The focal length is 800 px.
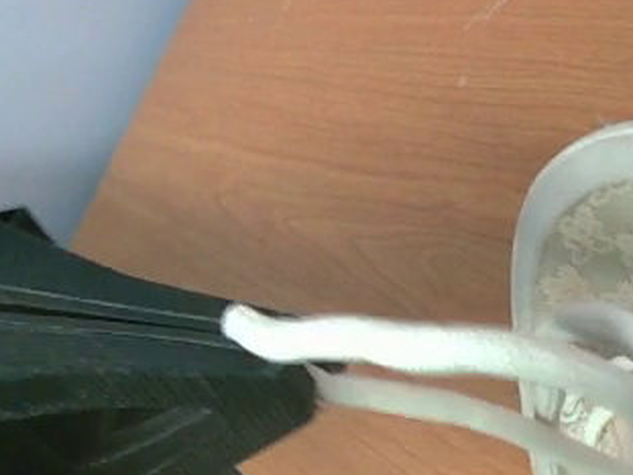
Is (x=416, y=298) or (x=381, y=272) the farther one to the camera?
(x=381, y=272)

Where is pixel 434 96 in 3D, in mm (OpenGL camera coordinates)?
(57, 67, -385)

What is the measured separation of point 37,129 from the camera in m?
0.695

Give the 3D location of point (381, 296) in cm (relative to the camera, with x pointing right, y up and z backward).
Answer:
(3.0, -2.7, -35.9)

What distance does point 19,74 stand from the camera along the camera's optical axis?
0.680 m

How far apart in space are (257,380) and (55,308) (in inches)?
1.53

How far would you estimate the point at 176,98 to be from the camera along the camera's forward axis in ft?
2.054

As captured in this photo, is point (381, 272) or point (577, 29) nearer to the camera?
point (577, 29)

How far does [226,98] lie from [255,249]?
0.480 ft

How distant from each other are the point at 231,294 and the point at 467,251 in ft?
0.571

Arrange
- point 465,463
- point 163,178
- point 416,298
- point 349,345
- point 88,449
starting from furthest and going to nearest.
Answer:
point 163,178, point 416,298, point 465,463, point 88,449, point 349,345

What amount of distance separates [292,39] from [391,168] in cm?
16.8

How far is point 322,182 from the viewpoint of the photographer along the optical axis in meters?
0.431

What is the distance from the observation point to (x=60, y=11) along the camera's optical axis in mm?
684

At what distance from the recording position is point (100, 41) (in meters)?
0.703

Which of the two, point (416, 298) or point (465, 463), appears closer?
point (465, 463)

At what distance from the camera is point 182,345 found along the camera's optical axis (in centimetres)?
13.2

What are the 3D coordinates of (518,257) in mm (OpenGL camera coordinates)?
(62, -6, -242)

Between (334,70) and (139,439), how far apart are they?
1.125 ft

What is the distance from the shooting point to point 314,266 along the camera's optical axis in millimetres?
408

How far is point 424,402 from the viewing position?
13.4 cm

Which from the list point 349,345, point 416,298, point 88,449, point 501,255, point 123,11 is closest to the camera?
point 349,345
